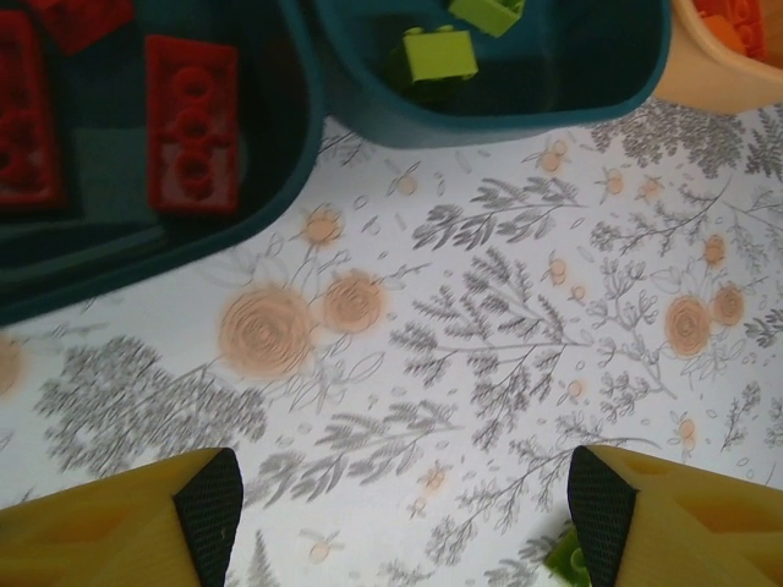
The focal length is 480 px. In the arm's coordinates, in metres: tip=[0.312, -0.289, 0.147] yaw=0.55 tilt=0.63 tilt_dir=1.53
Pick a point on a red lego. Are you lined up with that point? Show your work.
Red lego: pixel (191, 73)
Spot straight below the gripper: (293, 387)
Offset right in the image ~ -0.043 m
Offset up in the image ~ 0.125 m
Image right, in the arm's axes = (cos(yaw), sin(yaw)) = (cos(0.55), sin(0.55)) = (0.853, 0.523)
Image up, in the arm's axes = (-sin(yaw), cos(yaw)) = (-0.523, 0.853)
Move = offset right * image right + offset up * image up = -0.043 * (0.853, 0.523) + 0.125 * (-0.523, 0.853) = (-0.102, 0.084) m
Target = tip + move = (0.312, -0.289) + (-0.102, 0.084) = (0.210, -0.205) m
Distance to move = sqrt((-0.102)**2 + 0.084**2) = 0.132 m
Lined up (within 0.02 m)? 0.132 >= 0.02, so no
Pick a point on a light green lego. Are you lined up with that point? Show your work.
Light green lego: pixel (431, 64)
Spot straight below the gripper: (293, 387)
Offset right in the image ~ 0.052 m
Offset up in the image ~ 0.140 m
Image right, in the arm's axes = (cos(yaw), sin(yaw)) = (cos(0.55), sin(0.55)) = (0.853, 0.523)
Image up, in the arm's axes = (-sin(yaw), cos(yaw)) = (-0.523, 0.853)
Move = offset right * image right + offset up * image up = 0.052 * (0.853, 0.523) + 0.140 * (-0.523, 0.853) = (-0.029, 0.147) m
Target = tip + move = (0.312, -0.289) + (-0.029, 0.147) = (0.283, -0.142) m
Distance to move = sqrt((-0.029)**2 + 0.147**2) = 0.150 m
Lined up (within 0.02 m)? 0.150 >= 0.02, so no
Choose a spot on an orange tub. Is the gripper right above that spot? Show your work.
Orange tub: pixel (711, 78)
Spot straight below the gripper: (293, 387)
Offset right in the image ~ 0.212 m
Offset up in the image ~ 0.157 m
Image right, in the arm's axes = (cos(yaw), sin(yaw)) = (cos(0.55), sin(0.55)) = (0.853, 0.523)
Image up, in the arm's axes = (-sin(yaw), cos(yaw)) = (-0.523, 0.853)
Move = offset right * image right + offset up * image up = 0.212 * (0.853, 0.523) + 0.157 * (-0.523, 0.853) = (0.099, 0.245) m
Target = tip + move = (0.312, -0.289) + (0.099, 0.245) = (0.411, -0.044) m
Distance to move = sqrt(0.099**2 + 0.245**2) = 0.264 m
Lined up (within 0.02 m)? 0.264 >= 0.02, so no
